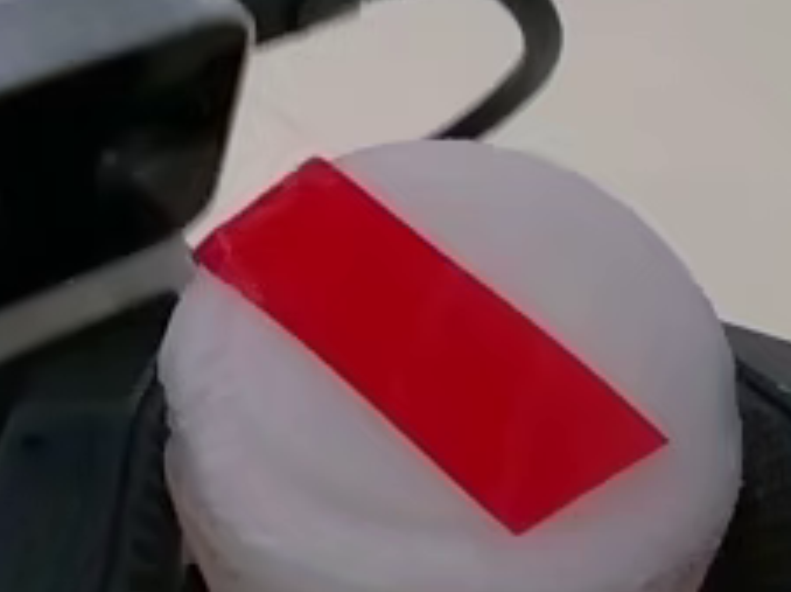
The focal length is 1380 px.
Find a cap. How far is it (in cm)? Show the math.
Position in the image: (446, 404)
Edges: (173, 488), (739, 448)
Span in the image = sqrt((739 - 173)^2 + (488 - 448)^2) = 567 px
Actual span ≈ 3.2 cm
Depth = focal length * actual span / span in the image = 1380 * 3.2 / 567 = 7.8 cm
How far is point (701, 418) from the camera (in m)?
0.077
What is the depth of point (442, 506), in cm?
7.3
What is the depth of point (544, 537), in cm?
7.2
